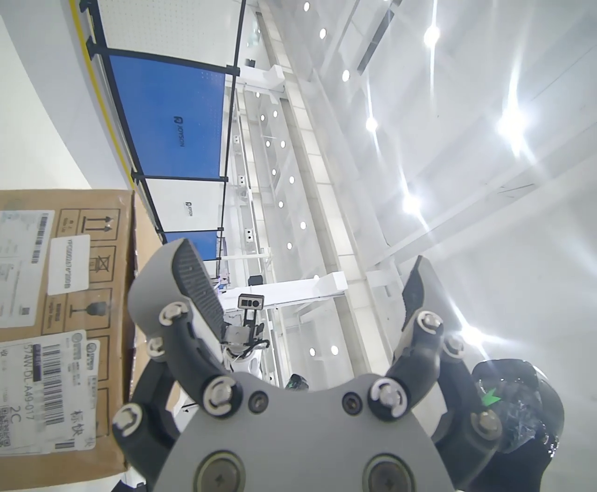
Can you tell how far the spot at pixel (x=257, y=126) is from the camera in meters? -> 7.7 m.
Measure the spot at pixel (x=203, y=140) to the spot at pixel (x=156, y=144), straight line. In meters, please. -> 0.5 m.
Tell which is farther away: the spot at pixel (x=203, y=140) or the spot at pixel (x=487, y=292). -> The spot at pixel (x=487, y=292).
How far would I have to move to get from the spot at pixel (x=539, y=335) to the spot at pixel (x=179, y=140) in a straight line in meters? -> 4.8 m.
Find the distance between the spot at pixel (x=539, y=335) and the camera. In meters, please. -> 2.5 m.
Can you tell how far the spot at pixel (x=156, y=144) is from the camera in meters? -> 2.3 m.
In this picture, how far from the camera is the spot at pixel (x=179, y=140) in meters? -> 2.4 m.
